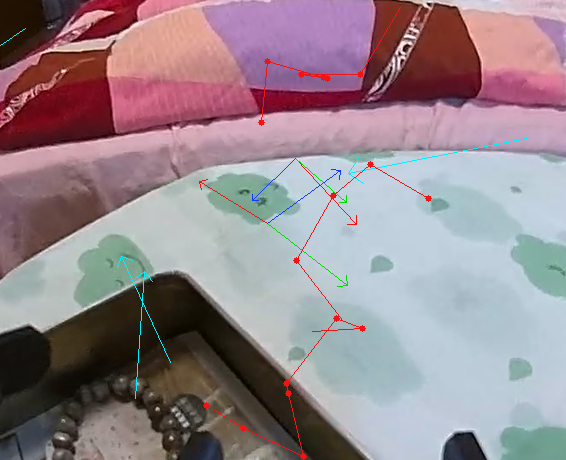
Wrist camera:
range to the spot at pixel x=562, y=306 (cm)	23
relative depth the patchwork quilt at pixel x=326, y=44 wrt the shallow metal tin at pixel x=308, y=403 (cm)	58
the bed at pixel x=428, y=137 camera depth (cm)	73
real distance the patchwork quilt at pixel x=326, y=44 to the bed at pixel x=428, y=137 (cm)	20
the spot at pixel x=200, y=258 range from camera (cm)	28
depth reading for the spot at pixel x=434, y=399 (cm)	20
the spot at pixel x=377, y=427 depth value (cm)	19
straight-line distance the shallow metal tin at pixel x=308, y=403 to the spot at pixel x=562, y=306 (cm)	15
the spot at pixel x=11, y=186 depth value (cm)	71
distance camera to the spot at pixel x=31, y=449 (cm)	19
